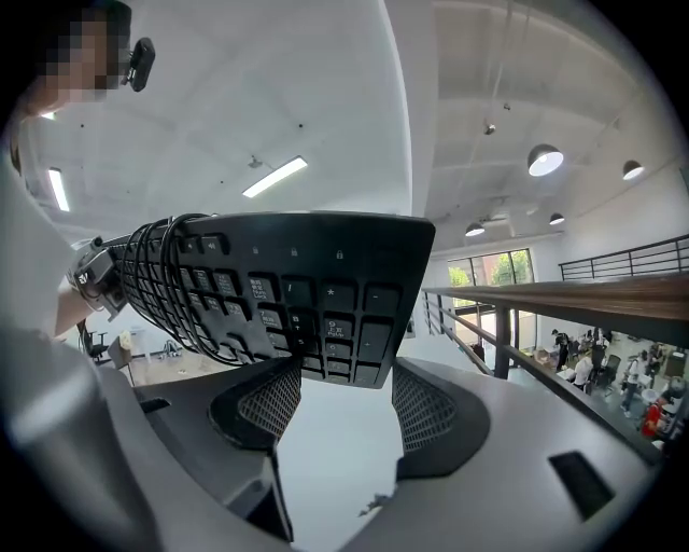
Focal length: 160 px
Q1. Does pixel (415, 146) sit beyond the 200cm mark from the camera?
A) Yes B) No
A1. B) No

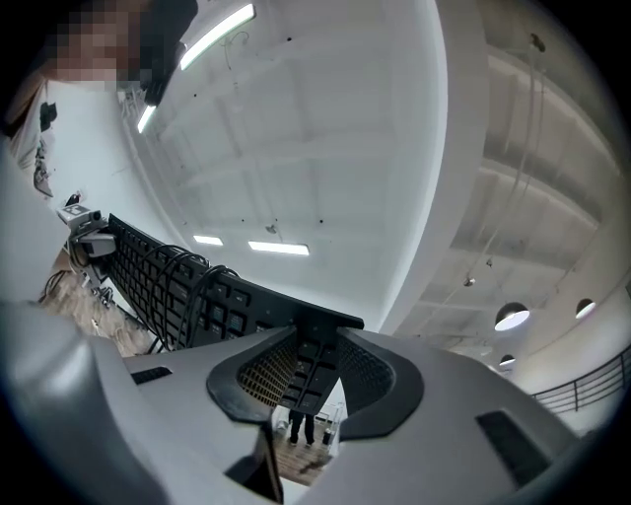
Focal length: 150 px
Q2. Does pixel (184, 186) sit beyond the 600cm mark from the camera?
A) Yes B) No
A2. B) No

